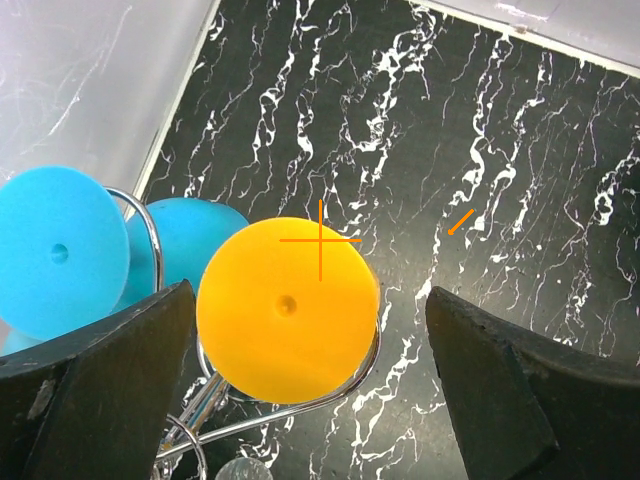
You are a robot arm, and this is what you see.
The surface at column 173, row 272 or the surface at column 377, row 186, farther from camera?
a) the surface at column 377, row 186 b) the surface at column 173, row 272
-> a) the surface at column 377, row 186
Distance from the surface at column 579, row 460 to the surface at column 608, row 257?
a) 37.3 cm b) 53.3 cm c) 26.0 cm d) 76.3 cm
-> b) 53.3 cm
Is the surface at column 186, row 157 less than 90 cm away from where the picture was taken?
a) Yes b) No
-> a) Yes
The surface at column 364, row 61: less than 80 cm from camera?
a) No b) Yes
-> b) Yes
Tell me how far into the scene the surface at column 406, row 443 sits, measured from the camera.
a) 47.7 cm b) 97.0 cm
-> a) 47.7 cm
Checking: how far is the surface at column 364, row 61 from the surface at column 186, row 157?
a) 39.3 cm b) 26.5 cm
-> b) 26.5 cm
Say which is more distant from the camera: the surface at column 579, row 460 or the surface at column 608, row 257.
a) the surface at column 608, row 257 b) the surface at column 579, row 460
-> a) the surface at column 608, row 257
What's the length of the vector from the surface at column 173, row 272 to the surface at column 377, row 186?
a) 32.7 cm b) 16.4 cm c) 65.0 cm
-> a) 32.7 cm
